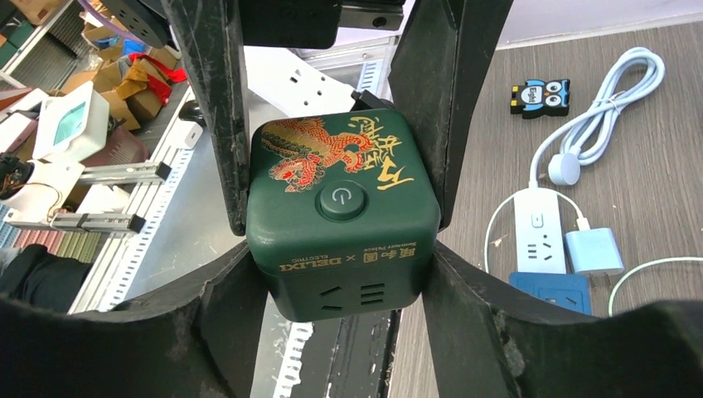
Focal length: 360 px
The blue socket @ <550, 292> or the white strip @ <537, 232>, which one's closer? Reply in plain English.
Going with the blue socket.
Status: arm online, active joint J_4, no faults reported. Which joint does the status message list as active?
The active joint is J_4.
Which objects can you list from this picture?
There is a green cube-shaped socket with a dragon design, a white power strip, a light blue charger, a coiled cable, a small owl-like item, and cardboard boxes.
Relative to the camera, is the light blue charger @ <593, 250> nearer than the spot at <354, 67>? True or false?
True.
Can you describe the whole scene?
A dark gripper holds a green cube decorated with a red and gold dragon above a work area. On the right, charging gear and cables lie on a wood-grain surface, while the left side shows metal rails and a clutter of cardboard boxes.
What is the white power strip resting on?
The white power strip is resting on a grey-brown wood-grain surface.
